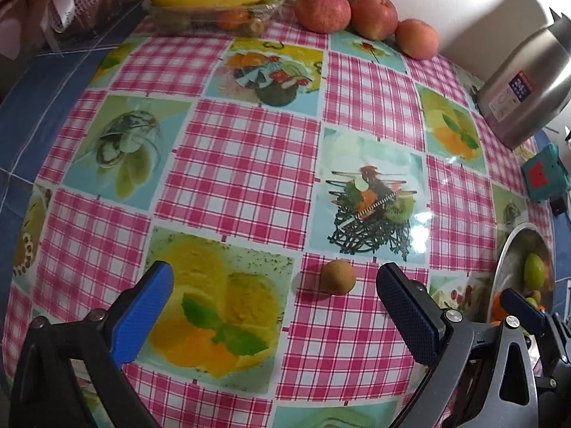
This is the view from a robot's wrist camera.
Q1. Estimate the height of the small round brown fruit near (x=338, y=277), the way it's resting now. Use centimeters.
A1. 2.2 cm.

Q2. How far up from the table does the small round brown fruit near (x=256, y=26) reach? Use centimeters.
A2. 2.3 cm.

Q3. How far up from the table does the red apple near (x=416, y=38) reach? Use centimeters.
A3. 5.6 cm.

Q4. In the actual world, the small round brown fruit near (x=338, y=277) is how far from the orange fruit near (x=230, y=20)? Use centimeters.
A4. 30.6 cm.

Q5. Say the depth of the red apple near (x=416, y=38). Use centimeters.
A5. 26.4 cm.

